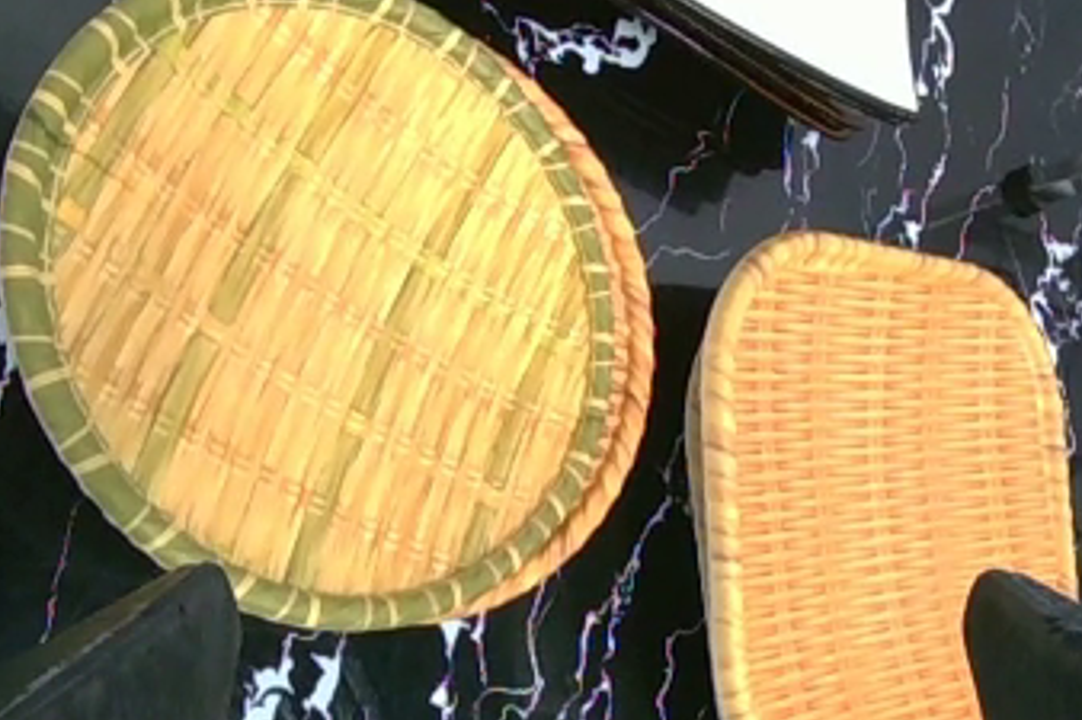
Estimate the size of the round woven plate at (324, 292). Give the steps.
Physical size ≈ 19.2 cm
Edge pixels: (30, 104), (610, 503)
Size in the image = √((610 − 30)² + (503 − 104)²) = 704 px
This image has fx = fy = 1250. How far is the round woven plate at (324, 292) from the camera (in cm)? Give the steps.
Distance = focal length × physical size ÷ size in the image = 1250 × 19.2 ÷ 704 = 34.1 cm
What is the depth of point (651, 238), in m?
0.44
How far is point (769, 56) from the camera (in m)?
0.41
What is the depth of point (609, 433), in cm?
39.1
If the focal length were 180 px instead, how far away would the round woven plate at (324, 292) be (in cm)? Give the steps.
Distance = focal length × physical size ÷ size in the image = 180 × 19.2 ÷ 704 = 4.9 cm
